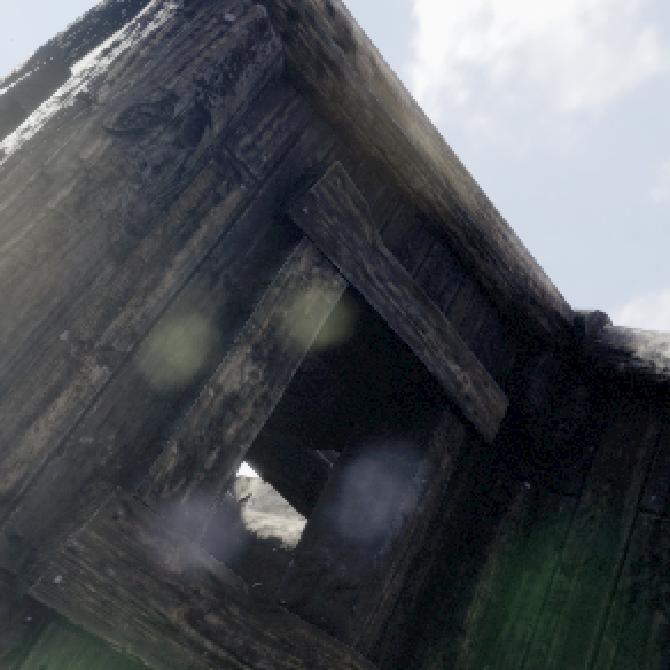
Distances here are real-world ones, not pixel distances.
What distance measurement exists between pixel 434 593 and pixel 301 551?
0.57 metres

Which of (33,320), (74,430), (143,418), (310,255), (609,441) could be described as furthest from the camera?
(609,441)

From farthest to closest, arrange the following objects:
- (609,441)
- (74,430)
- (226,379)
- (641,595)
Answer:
(609,441)
(641,595)
(226,379)
(74,430)

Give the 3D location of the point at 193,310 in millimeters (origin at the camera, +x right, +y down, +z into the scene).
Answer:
(-395, -62, 2004)

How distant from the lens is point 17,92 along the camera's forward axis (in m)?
2.18

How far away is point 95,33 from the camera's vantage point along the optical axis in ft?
9.29

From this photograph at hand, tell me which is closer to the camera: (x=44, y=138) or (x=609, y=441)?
(x=44, y=138)

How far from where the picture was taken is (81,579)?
5.12 ft

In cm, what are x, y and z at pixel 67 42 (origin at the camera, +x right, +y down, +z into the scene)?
(-109, -116, 299)

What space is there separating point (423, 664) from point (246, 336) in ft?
4.85

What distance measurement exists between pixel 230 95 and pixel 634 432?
2.19 metres

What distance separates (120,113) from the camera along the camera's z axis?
5.94 feet

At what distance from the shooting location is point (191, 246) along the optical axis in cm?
202

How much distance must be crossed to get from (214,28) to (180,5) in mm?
125

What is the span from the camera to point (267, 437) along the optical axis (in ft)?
14.9

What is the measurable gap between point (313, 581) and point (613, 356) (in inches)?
70.9

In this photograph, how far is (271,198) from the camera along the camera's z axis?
7.42 feet

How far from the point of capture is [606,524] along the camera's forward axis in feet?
9.59

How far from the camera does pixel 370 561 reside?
242cm

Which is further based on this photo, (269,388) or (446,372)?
(446,372)

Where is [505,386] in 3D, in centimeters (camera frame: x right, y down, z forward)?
(73, 24, 329)

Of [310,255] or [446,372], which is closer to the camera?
[310,255]

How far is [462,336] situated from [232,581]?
1.52m
